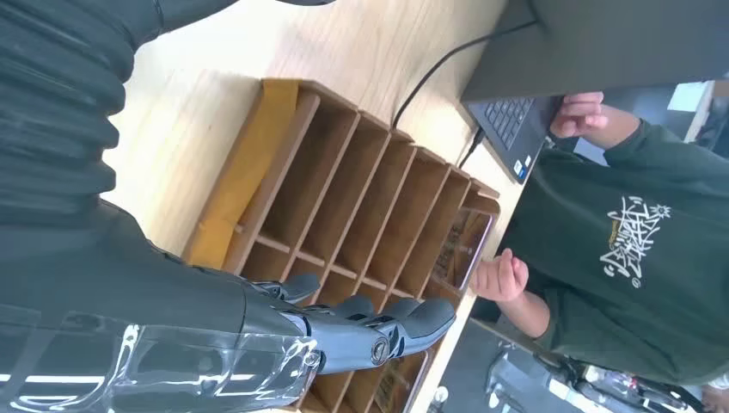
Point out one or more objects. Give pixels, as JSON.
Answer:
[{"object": "card", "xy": [461, 249]}]

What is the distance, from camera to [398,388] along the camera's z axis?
263mm
